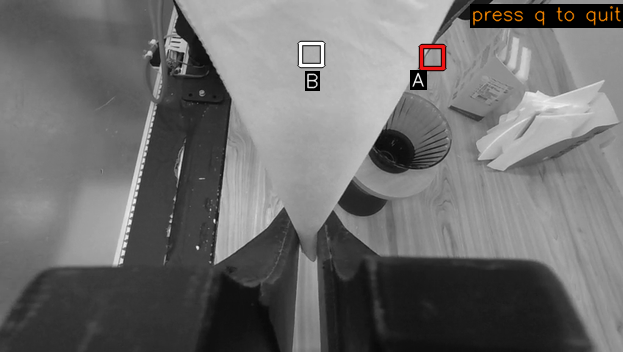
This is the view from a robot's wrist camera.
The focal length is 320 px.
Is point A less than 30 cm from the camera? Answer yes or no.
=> no
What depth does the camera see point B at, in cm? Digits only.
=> 8.9
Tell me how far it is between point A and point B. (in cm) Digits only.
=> 65.6
